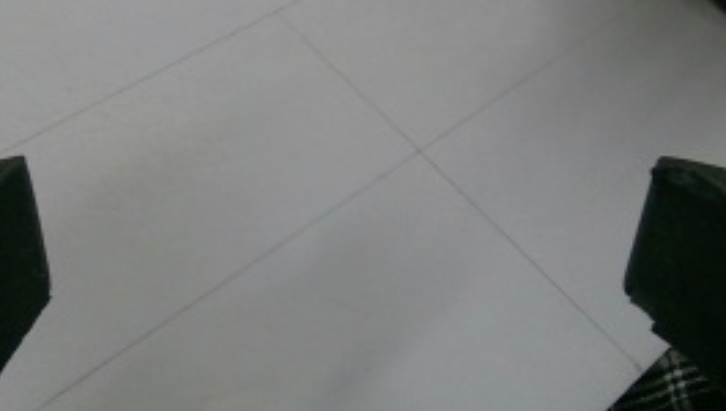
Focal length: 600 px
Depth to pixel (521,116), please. Approx. 9.8 in
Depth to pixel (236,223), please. Approx. 8.2 in
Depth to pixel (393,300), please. Approx. 7.9 in
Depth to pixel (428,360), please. Approx. 7.6 in
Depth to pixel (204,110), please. Approx. 9.1 in
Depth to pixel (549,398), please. Approx. 7.6 in
